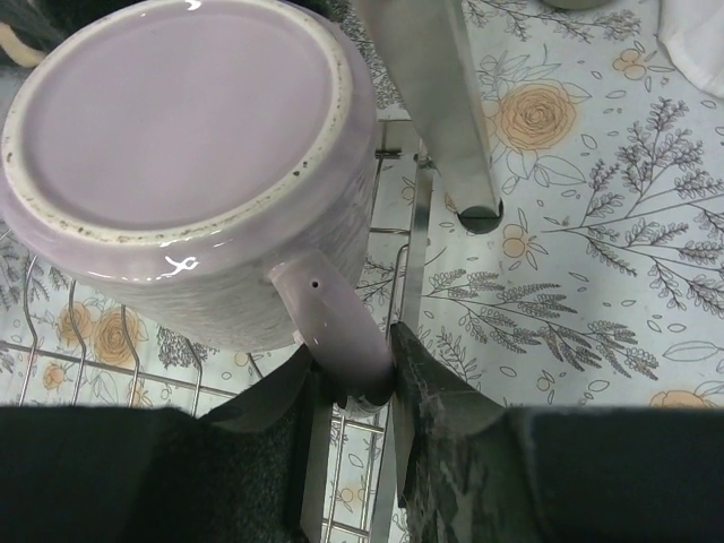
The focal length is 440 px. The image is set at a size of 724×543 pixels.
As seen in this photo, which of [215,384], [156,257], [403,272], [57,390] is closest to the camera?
[156,257]

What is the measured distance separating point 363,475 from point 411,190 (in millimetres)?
152

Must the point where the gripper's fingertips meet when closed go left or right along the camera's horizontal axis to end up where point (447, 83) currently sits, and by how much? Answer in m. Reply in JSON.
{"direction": "right", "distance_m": 0.023}

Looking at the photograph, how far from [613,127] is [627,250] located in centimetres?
6.4

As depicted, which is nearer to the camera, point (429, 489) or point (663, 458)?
point (663, 458)

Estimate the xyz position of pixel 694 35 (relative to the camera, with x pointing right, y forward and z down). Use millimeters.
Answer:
(156, 209, -115)

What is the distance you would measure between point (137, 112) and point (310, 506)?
0.11 m

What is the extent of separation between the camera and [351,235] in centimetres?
12.3

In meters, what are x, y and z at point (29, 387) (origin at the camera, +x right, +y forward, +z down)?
(-0.234, 0.305, 0.077)

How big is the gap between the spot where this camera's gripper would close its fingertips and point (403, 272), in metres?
0.09

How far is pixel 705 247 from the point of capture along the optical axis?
0.20 m

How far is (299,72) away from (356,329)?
7.1cm

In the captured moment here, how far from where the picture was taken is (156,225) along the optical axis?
9.9 centimetres

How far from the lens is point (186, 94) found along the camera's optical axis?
4.72 inches

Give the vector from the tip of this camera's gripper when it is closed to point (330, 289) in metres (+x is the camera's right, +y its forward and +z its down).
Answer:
(-0.008, -0.045, -0.016)

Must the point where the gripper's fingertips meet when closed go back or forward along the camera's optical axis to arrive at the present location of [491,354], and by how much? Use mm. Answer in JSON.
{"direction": "forward", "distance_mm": 67}

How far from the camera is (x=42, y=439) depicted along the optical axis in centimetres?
3.3

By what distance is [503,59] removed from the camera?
243 mm

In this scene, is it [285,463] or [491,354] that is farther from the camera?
[491,354]

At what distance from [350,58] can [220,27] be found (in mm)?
43

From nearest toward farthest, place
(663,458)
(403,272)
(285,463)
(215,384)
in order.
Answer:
(663,458) → (285,463) → (403,272) → (215,384)

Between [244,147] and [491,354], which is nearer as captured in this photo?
[244,147]

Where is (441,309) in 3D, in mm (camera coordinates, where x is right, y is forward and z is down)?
(39, 228, 17)

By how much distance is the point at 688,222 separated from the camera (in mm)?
200

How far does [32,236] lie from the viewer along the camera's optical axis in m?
0.10

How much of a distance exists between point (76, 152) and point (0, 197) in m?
0.02

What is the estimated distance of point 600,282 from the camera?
207mm
